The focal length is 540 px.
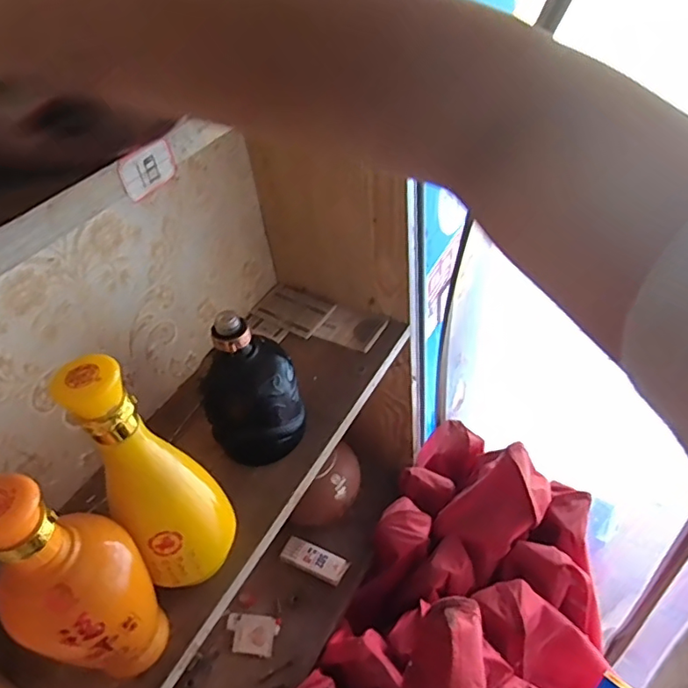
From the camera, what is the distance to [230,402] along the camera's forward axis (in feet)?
1.78

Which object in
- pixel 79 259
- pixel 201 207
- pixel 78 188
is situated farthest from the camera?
pixel 201 207

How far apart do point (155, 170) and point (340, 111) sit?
0.10m

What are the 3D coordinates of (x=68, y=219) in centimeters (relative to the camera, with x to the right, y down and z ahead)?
(-13.1, -5.9, 25.9)

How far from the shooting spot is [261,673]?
0.77 metres

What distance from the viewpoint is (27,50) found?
8.18 inches

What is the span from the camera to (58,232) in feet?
0.84

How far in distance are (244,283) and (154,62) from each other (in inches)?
20.82

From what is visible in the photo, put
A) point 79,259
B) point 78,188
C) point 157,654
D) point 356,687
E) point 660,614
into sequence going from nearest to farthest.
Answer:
point 78,188, point 157,654, point 79,259, point 356,687, point 660,614

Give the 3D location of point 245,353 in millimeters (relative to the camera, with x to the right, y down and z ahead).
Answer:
(-97, 9, 536)

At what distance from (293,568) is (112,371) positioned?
62.4 cm

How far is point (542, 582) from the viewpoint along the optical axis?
2.655 ft

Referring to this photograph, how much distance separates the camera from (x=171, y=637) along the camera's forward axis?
1.529 feet

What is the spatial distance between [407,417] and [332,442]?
29.2 cm

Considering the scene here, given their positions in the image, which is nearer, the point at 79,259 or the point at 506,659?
the point at 79,259

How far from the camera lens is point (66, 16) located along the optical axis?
201 mm

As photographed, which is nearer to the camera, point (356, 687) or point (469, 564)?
point (356, 687)

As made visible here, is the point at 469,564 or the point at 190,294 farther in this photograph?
the point at 469,564

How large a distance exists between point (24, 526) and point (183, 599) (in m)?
0.21

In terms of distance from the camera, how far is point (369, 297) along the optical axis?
0.73 metres

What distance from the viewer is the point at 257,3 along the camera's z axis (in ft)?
0.73

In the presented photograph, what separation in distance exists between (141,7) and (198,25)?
0.02m

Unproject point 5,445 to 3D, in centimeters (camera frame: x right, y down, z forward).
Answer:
(-31.1, 9.3, 49.9)
